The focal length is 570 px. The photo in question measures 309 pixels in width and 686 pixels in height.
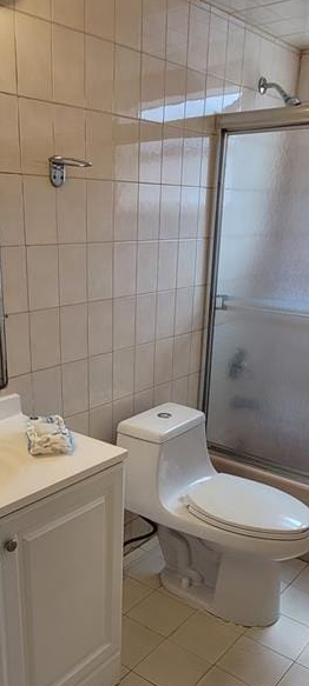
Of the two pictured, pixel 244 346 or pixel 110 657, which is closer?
pixel 110 657

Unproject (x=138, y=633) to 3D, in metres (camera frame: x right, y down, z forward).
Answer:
(-0.05, 1.01, 1.85)

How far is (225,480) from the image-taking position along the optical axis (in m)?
2.06

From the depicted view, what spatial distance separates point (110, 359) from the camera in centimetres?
203

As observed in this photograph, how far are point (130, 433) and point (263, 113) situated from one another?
51.6 inches

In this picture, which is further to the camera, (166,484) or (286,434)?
(286,434)

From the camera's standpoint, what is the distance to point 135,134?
200 centimetres

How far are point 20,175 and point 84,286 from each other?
39cm

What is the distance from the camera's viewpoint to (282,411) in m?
2.44

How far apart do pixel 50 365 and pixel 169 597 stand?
101cm

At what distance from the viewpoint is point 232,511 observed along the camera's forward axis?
6.00ft

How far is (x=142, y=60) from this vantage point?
6.52 feet

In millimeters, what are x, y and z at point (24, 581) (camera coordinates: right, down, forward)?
(-298, 550, 1227)

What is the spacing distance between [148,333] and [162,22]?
3.31 ft

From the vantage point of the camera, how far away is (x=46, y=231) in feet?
5.60

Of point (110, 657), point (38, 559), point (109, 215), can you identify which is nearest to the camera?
point (38, 559)

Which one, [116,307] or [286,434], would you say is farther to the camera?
[286,434]

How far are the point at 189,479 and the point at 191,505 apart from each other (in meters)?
0.20

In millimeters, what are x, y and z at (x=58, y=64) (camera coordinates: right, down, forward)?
(-269, -747, 1695)

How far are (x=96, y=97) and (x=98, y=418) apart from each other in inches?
40.0

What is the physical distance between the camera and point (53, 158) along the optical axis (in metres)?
1.69

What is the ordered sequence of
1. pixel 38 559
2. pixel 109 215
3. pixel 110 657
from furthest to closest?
pixel 109 215
pixel 110 657
pixel 38 559

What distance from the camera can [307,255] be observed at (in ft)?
7.69
